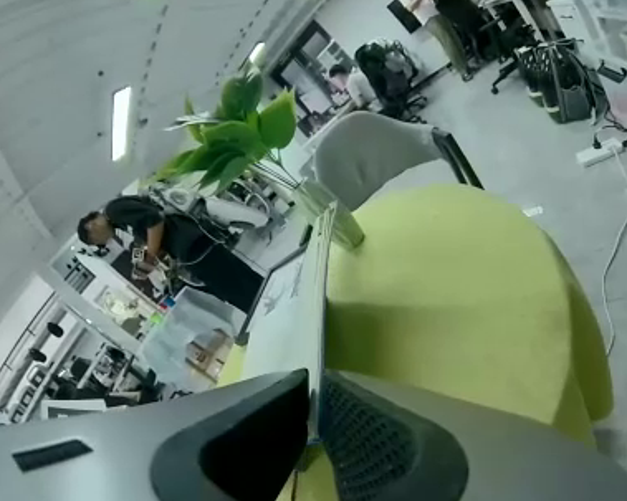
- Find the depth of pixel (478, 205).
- 9.7 inches
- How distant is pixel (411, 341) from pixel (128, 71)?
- 146.1 inches
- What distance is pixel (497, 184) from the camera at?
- 48.5 inches
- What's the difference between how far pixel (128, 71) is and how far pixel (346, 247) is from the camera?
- 70.3 inches
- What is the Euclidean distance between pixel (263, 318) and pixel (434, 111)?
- 138.5 inches
